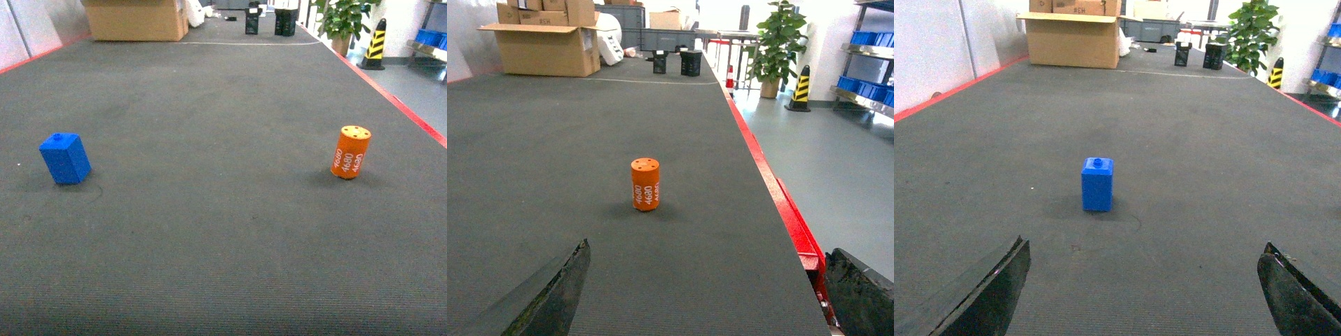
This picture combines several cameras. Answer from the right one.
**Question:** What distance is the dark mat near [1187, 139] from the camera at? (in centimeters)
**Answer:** 71.0 centimeters

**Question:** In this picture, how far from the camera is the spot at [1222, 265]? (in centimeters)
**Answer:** 35.7 centimeters

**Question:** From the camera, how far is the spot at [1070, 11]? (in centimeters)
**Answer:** 136.8 centimeters

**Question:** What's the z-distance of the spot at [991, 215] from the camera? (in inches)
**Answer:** 16.6 inches

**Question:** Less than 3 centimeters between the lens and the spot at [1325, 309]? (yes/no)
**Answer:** no

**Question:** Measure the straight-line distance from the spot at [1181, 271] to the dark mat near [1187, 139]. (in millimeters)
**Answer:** 429 millimeters

